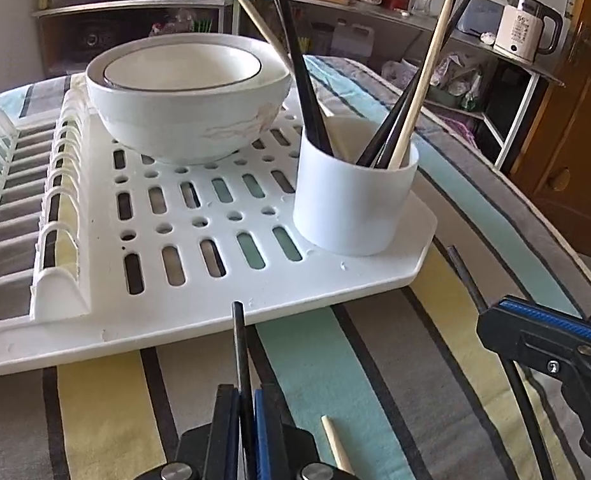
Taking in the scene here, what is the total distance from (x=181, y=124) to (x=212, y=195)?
0.183 feet

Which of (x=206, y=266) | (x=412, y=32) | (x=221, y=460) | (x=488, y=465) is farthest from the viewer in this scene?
(x=412, y=32)

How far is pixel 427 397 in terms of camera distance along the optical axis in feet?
0.603

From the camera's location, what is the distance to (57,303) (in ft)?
0.534

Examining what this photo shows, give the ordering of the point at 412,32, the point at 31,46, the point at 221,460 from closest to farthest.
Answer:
the point at 221,460, the point at 31,46, the point at 412,32

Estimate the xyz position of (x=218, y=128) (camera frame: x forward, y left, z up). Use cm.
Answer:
(24.3, 4.8, 7.3)

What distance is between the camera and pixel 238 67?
29.3 centimetres

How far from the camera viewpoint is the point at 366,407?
174mm

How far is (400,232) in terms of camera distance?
0.826ft

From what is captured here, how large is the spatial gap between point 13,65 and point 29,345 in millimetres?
1393

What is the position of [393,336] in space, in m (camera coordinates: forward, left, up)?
(0.209, -0.055, -0.052)

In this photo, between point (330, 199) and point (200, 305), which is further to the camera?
point (330, 199)

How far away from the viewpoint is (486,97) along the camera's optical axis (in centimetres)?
145.9

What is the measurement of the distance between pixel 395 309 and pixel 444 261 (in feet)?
0.220

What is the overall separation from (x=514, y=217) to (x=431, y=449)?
253 mm

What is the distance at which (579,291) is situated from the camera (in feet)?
0.906

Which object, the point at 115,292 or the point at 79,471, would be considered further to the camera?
the point at 115,292

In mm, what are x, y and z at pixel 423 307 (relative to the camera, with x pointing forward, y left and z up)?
(229, -79, -39)

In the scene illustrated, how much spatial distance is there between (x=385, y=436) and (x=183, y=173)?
8.76 inches

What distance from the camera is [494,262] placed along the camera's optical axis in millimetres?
277

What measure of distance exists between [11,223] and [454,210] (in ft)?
1.128

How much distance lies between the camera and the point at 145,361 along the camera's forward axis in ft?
0.564
